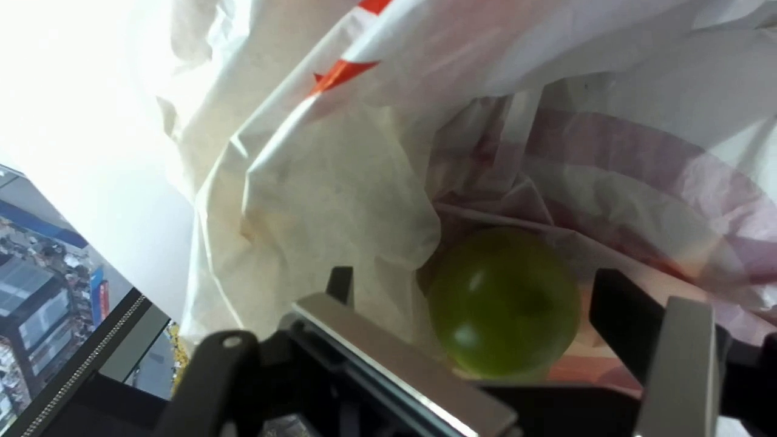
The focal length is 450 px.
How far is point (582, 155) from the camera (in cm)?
18.2
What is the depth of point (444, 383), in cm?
8.4
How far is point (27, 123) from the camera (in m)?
0.239
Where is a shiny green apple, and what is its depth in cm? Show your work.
Pixel: (502, 296)
Edge pixels: (430, 311), (578, 292)
Size in the image = √((578 − 430)² + (311 − 292)²) = 149 px
Real size ≈ 6.1 cm
Depth = focal length × real size / size in the image = 450 × 6.1 / 149 = 18.4 cm
